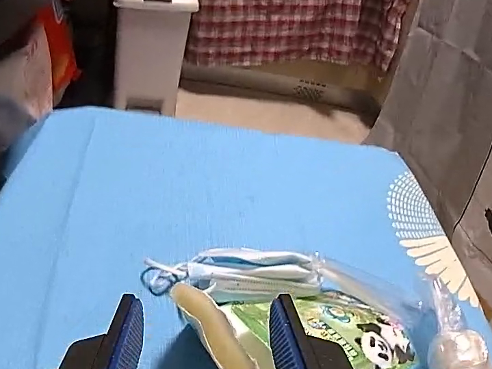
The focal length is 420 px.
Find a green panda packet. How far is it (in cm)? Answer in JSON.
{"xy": [372, 343], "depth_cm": 26.4}
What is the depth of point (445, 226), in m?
0.790
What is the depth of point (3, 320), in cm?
26.1
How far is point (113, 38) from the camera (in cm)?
102.2
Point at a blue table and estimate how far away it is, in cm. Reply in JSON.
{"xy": [85, 233], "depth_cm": 33.9}
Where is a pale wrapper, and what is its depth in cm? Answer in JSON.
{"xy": [222, 350], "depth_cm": 21.1}
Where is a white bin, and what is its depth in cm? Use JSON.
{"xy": [154, 48], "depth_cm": 95.7}
